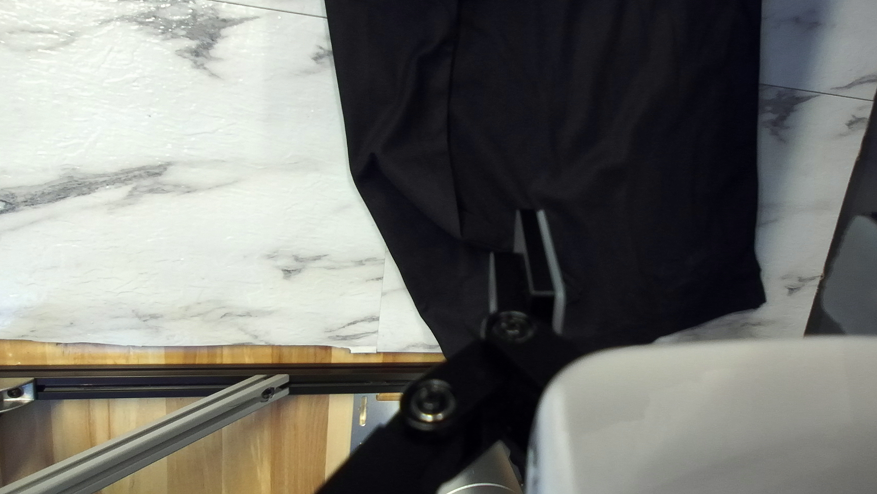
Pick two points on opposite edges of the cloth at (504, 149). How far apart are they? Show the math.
True size: about 37.7 cm
Edges: (348, 149), (756, 149)
Size in pixels = 756 - 348 = 408 px
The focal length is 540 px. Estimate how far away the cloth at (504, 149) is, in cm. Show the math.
Distance = focal length * true size / size in pixels = 540 * 37.7 / 408 = 49.9 cm
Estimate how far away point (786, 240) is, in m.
0.548
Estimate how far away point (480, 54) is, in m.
0.434
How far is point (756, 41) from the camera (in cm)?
47.8
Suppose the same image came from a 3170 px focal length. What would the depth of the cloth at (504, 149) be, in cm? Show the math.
Distance = focal length * true size / size in pixels = 3170 * 37.7 / 408 = 292.9 cm
